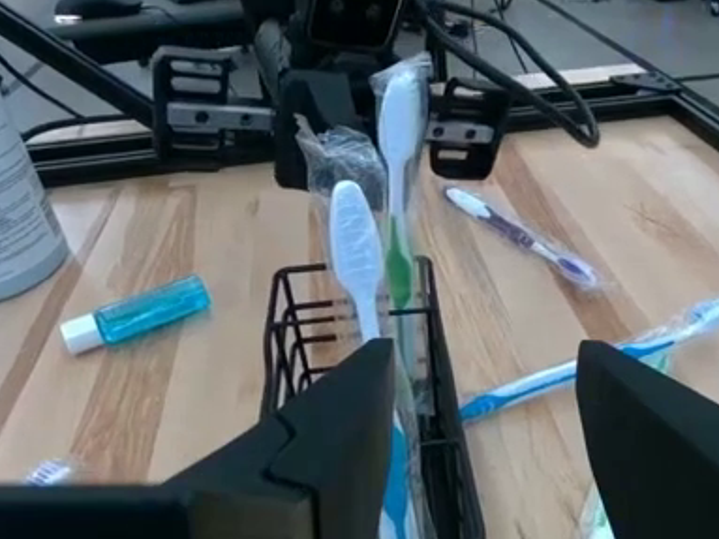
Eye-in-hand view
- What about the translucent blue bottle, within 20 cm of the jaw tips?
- no
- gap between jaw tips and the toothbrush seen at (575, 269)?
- 34.6 cm
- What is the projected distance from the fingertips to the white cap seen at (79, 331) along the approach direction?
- 25.1 cm
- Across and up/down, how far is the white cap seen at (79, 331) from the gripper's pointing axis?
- 23.5 cm to the left; 12.4 cm down
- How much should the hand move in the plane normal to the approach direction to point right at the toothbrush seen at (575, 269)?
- 9.5 cm to the right; 10.6 cm down
